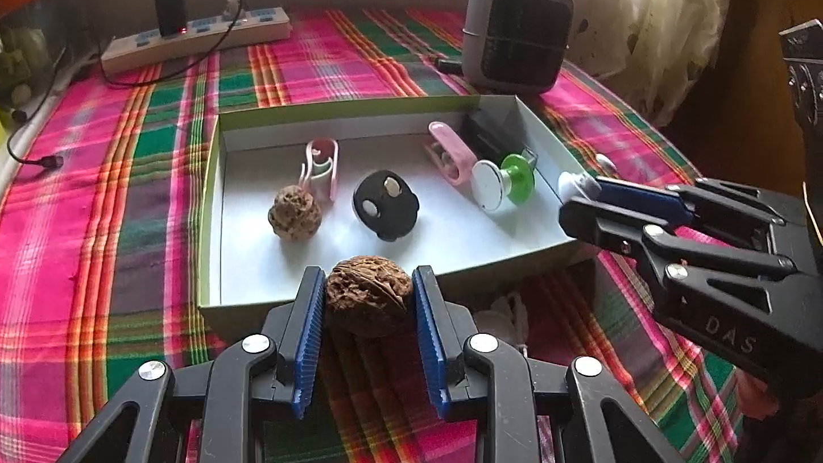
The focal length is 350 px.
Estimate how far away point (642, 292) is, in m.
0.18
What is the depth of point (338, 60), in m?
0.38
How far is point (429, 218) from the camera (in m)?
0.21
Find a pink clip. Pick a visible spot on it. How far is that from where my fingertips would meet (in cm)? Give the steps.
Where the fingertips would meet: at (366, 278), depth: about 13.1 cm
Pink clip: at (448, 151), depth: about 23.0 cm
Forward = object depth - fingertip depth = 23.0 - 13.1 = 9.9 cm
Right of the fingertips: about 5.4 cm
Down from the fingertips: about -5.9 cm
Distance = sqrt(forward^2 + right^2 + down^2) = sqrt(9.9^2 + 5.4^2 + (-5.9)^2) = 12.7 cm
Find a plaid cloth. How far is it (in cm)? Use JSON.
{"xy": [88, 278], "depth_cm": 15.8}
